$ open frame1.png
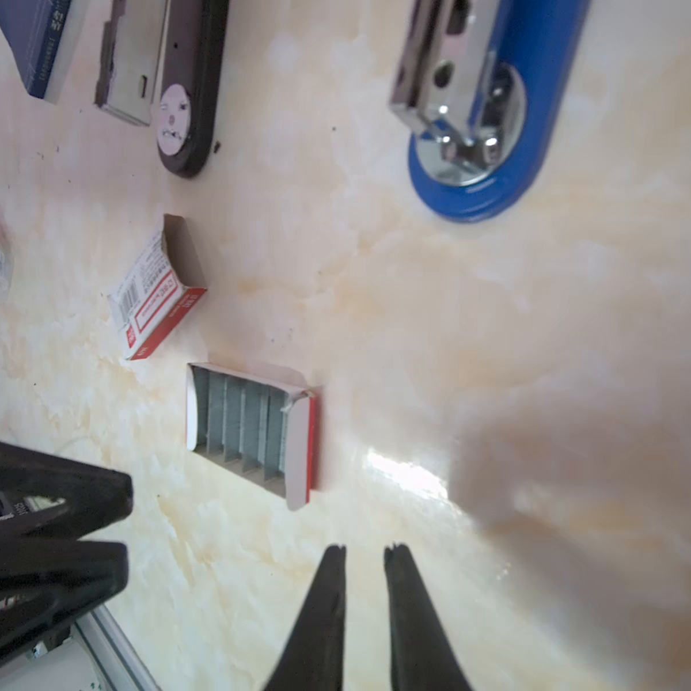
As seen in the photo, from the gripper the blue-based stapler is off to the right.
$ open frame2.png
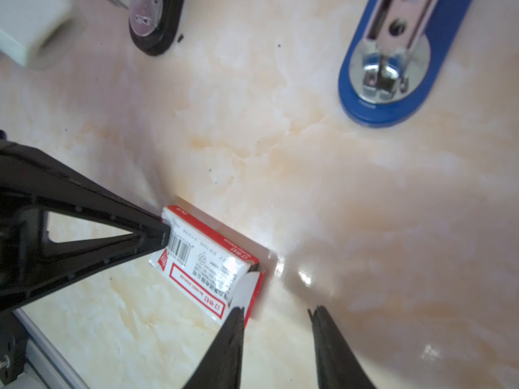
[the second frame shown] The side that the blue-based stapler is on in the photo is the right.
